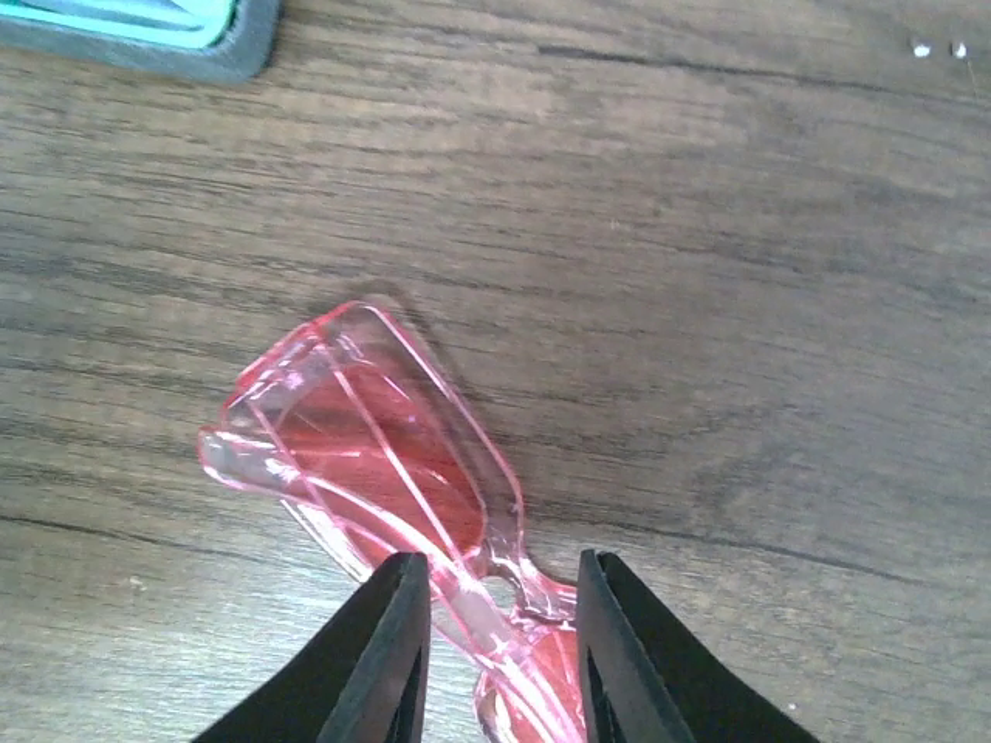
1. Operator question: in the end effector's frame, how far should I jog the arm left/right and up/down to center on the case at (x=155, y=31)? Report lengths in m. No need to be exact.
Left 0.07 m, up 0.08 m
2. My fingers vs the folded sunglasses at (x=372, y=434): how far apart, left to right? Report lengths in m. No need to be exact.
Left 0.03 m
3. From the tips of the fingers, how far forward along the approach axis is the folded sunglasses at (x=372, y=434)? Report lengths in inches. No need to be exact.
2 in
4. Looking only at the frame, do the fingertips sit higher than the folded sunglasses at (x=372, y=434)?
No
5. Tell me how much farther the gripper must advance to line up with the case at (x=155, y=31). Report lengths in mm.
63 mm
